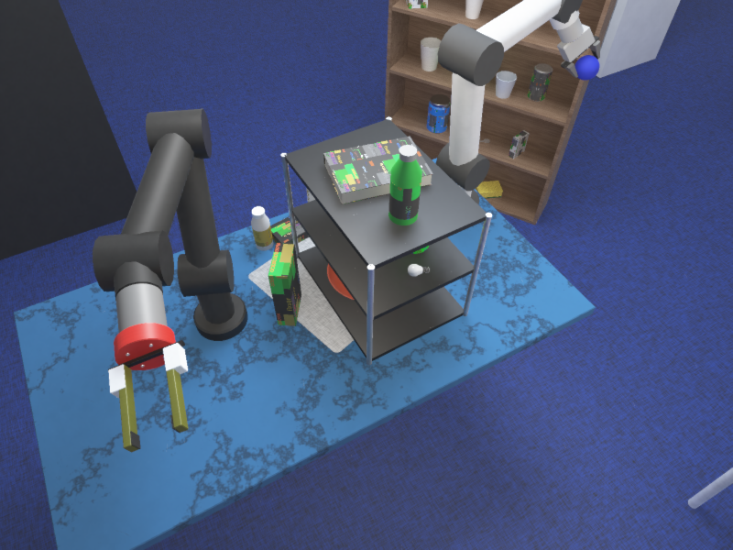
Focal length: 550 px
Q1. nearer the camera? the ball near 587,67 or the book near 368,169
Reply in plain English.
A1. I'd say the book.

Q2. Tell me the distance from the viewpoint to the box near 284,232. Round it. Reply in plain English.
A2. The box near 284,232 sits about 5 ft away.

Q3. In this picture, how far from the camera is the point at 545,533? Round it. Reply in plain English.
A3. Estimated at 5 ft.

